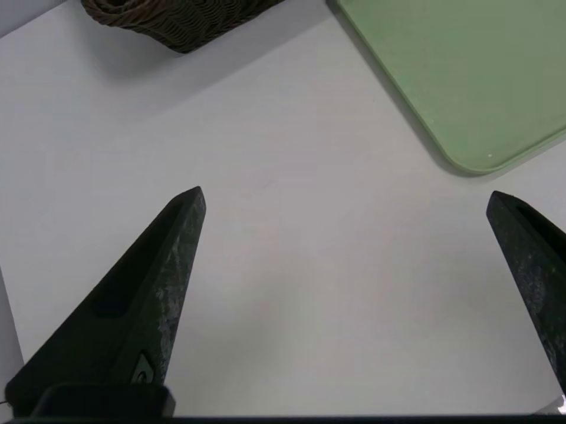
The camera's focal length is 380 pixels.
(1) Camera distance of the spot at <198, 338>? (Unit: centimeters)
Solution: 33.2 cm.
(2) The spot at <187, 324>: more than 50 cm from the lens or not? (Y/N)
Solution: N.
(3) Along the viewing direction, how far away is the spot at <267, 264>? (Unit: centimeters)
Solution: 33.4 cm.
